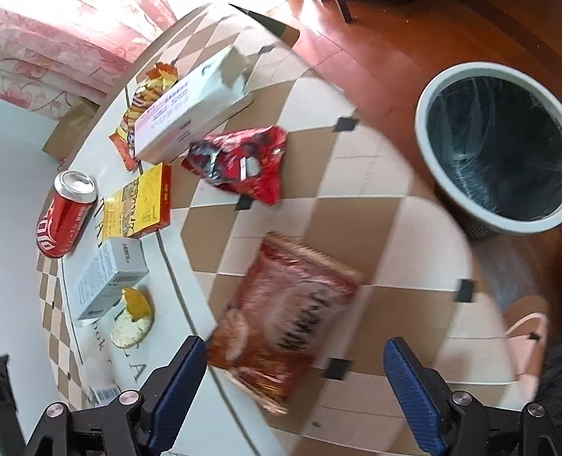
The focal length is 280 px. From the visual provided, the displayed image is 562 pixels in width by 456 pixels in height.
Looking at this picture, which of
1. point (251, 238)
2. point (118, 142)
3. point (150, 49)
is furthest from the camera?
point (150, 49)

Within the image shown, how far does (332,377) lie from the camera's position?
5.49 inches

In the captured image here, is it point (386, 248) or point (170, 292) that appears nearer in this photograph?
point (386, 248)

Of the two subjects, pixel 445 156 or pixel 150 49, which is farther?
pixel 445 156

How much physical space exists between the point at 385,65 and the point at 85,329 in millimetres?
863

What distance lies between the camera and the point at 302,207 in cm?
16.9

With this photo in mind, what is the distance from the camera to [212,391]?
0.564ft

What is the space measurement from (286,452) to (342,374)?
7.1 centimetres

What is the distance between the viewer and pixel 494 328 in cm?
10.9

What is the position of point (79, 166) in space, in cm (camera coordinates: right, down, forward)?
(-32.1, -11.0, 36.0)

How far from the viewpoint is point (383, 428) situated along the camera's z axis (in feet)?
0.392

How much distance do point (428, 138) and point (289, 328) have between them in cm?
29.9

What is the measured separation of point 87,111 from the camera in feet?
2.758

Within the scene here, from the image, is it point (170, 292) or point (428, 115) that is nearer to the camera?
point (170, 292)

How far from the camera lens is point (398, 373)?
3.35 inches

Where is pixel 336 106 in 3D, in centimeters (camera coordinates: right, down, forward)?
(3.6, -8.3, 17.5)

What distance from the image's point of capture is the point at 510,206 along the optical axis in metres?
0.401

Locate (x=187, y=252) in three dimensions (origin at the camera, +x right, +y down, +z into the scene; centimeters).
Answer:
(-7.0, 1.7, 20.4)

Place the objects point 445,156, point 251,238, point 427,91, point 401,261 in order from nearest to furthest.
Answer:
point 401,261 < point 251,238 < point 427,91 < point 445,156

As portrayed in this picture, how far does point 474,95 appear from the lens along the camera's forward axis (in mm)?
324

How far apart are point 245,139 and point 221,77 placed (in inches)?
2.77

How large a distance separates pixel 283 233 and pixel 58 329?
40.4 centimetres

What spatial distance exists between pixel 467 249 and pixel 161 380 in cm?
15.6
